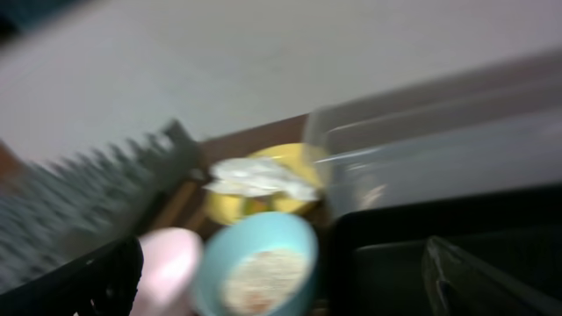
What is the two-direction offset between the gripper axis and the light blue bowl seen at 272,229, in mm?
7 mm to the left, 130 mm down
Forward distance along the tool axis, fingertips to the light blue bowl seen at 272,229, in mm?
177 mm
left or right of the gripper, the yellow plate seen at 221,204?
left
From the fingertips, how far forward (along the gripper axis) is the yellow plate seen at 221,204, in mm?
277 mm
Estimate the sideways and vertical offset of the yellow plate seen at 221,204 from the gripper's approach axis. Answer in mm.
84 mm to the left, 166 mm down
